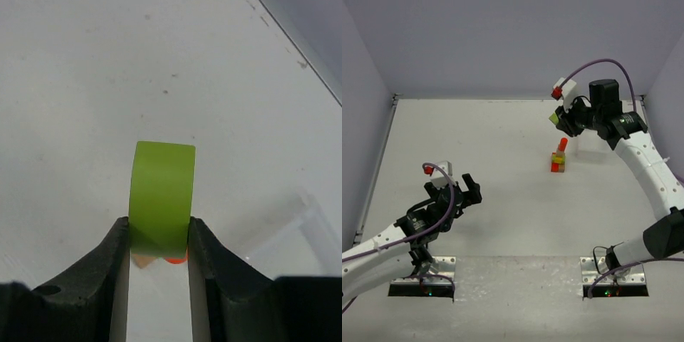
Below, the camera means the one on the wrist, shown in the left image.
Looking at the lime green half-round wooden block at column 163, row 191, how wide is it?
2.5 cm
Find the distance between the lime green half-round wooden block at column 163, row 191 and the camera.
13.7 cm
